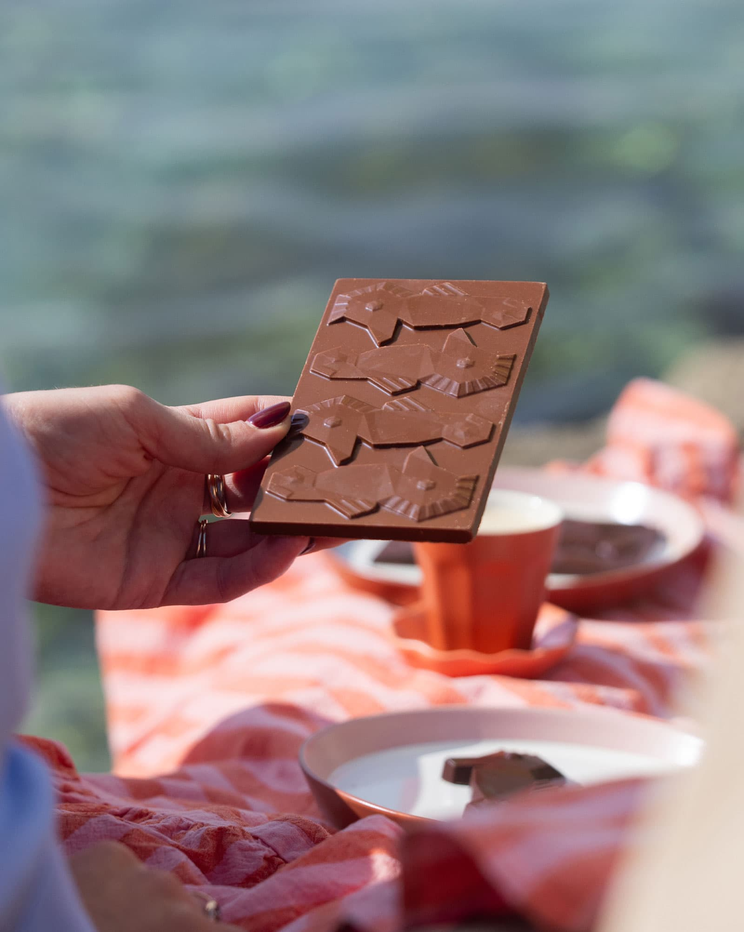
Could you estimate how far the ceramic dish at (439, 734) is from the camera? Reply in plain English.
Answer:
In this image, the depth of the ceramic dish at (439, 734) is roughly 59.0 cm.
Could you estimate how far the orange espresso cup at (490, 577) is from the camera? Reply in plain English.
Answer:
In this image, the depth of the orange espresso cup at (490, 577) is roughly 67.5 cm.
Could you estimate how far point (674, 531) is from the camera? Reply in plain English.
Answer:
In this image, the depth of point (674, 531) is roughly 83.2 cm.
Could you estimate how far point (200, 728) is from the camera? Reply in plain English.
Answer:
In this image, the depth of point (200, 728) is roughly 68.5 cm.
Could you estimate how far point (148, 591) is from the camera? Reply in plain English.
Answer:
In this image, the depth of point (148, 591) is roughly 61.7 cm.
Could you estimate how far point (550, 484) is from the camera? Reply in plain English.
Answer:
In this image, the depth of point (550, 484) is roughly 87.1 cm.
